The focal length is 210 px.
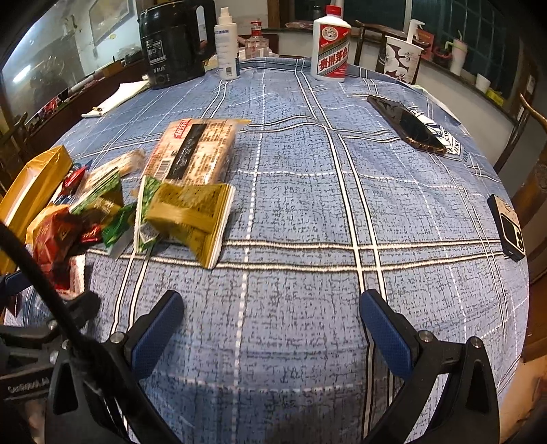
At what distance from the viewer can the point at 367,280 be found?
0.385ft

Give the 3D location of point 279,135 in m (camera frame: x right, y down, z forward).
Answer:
(0.009, -0.100, 0.205)

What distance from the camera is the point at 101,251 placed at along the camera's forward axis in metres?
0.128

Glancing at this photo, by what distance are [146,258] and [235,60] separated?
0.408m

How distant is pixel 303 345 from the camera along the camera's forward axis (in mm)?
97

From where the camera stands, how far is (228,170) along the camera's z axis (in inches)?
6.68

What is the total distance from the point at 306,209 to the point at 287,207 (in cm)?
1.4

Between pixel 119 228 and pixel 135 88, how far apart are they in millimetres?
535

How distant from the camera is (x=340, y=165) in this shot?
176 millimetres

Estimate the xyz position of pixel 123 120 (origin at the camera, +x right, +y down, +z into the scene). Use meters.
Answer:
(-0.272, -0.205, 0.279)

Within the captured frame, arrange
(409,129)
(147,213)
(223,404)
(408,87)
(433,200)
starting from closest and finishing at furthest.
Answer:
1. (223,404)
2. (147,213)
3. (433,200)
4. (409,129)
5. (408,87)

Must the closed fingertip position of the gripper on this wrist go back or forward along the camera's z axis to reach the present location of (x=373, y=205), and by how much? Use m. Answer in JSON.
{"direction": "forward", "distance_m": 0.022}

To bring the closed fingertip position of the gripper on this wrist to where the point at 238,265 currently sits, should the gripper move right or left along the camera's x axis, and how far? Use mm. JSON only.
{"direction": "left", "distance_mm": 21}

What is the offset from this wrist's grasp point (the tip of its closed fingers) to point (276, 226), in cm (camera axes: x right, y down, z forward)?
(0.2, -4.0, 1.2)

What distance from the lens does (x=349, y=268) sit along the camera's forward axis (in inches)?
4.81

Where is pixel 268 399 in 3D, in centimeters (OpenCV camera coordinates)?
(-0.1, 8.5, 8.1)

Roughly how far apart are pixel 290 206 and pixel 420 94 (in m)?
0.446

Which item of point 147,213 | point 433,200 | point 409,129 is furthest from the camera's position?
point 409,129

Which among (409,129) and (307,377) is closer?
(307,377)

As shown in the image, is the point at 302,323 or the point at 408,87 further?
the point at 408,87

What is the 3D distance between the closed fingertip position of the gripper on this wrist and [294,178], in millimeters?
89

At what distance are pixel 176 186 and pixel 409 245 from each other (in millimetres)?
168

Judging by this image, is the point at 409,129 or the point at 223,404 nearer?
the point at 223,404

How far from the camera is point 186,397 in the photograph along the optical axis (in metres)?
0.079

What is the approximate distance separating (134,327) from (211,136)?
142 millimetres

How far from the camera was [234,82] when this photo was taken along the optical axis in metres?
0.318

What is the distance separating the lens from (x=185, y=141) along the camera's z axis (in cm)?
15.0
